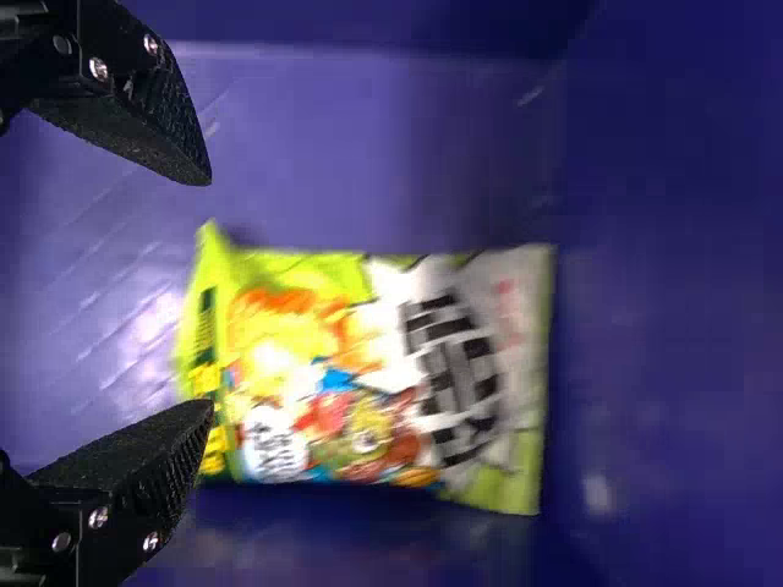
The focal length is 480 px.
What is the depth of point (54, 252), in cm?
33.6
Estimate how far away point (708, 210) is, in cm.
18.3
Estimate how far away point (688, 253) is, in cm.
19.3
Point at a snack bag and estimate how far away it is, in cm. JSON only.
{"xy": [378, 379], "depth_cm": 28.4}
